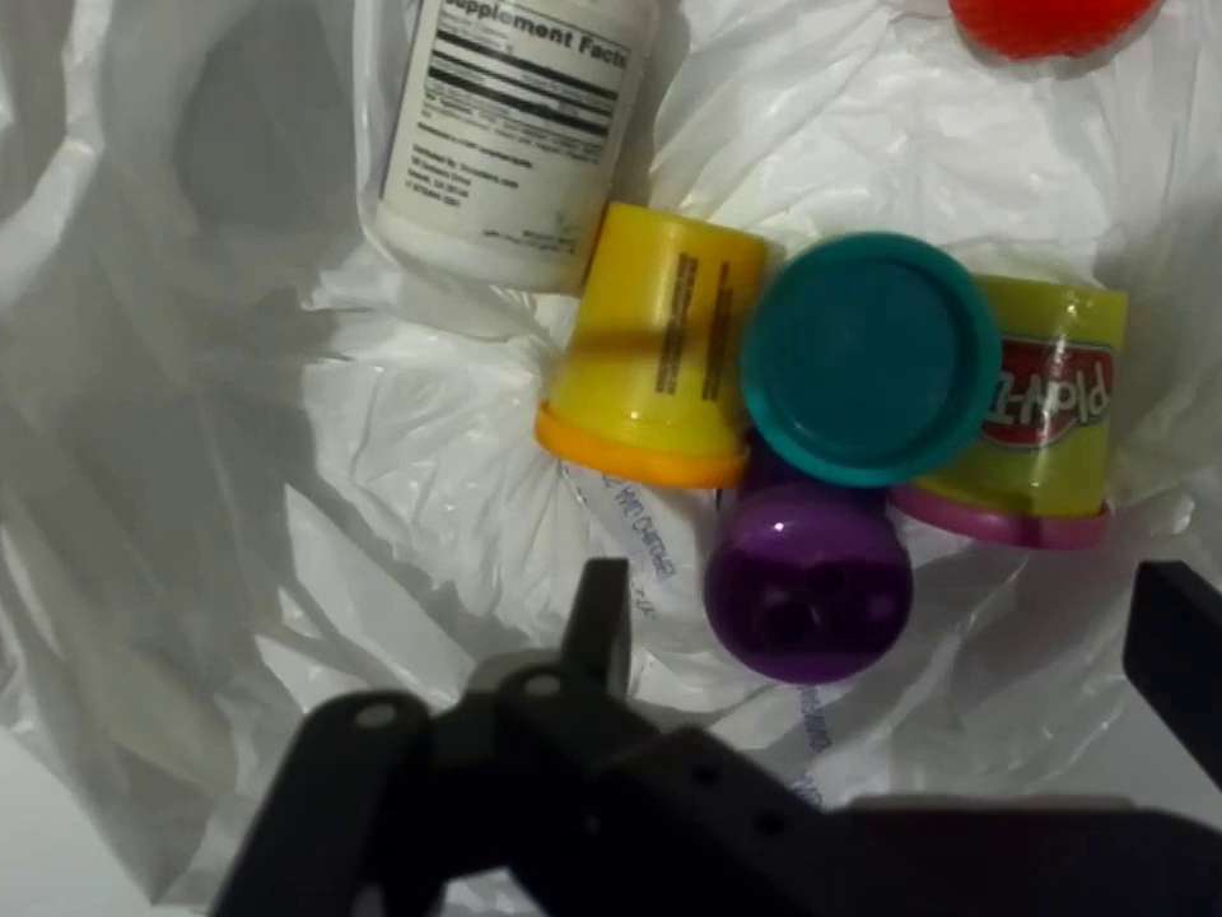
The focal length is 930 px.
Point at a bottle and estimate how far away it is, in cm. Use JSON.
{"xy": [525, 65], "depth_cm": 17.4}
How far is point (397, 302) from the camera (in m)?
0.208
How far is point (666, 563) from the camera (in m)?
0.250
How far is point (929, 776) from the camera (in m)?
0.216
